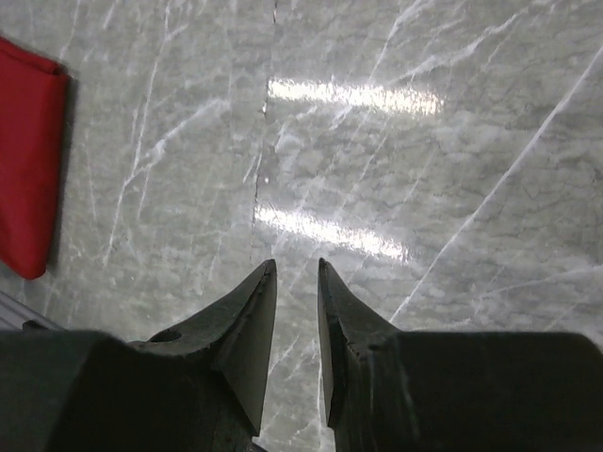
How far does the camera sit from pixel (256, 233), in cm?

The depth is 30.9 cm.

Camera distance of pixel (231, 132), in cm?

30.3 cm or so.

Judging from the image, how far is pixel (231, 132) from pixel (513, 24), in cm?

Just about 20.7 cm.

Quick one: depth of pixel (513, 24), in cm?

Roughly 20.3 cm.

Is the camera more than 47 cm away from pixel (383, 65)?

no

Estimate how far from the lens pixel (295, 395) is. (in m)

0.321 m from the camera.

